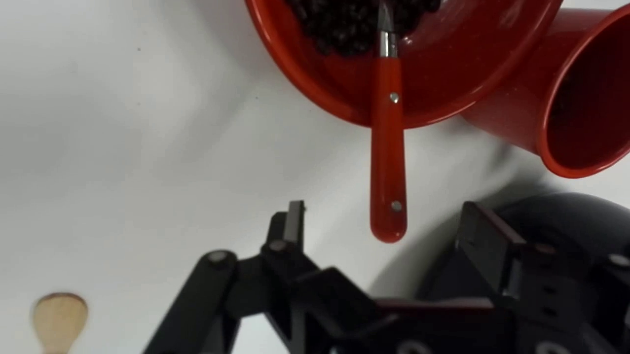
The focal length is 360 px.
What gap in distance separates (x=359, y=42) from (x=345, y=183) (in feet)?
0.315

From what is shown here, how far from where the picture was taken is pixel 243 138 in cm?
21.5

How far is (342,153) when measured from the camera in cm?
24.0

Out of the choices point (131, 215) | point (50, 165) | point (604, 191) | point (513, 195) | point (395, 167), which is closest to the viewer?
point (395, 167)

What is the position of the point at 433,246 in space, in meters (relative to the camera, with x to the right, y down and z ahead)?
(0.100, 0.059, 0.304)

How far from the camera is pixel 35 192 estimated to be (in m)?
0.192

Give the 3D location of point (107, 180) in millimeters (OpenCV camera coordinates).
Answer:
(-115, 2, 201)

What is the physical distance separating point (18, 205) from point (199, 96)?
0.111 meters

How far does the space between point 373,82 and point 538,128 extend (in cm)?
8.2

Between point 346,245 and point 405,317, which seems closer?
point 405,317

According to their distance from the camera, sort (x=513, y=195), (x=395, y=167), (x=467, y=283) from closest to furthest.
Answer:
(x=395, y=167) < (x=467, y=283) < (x=513, y=195)

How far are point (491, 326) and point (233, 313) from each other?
6.8 centimetres

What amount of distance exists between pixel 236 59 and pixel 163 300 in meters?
0.165

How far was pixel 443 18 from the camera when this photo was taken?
20.0cm

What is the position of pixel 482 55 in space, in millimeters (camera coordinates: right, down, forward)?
(86, -62, 186)

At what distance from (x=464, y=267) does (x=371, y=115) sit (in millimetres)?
168

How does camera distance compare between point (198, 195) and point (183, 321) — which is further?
point (198, 195)

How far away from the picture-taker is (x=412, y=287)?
318 millimetres

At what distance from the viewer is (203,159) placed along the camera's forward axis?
0.212 metres

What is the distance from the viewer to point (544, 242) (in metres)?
0.252

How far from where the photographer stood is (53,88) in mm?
176

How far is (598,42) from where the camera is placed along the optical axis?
197mm

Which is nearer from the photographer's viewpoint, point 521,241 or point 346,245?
point 521,241
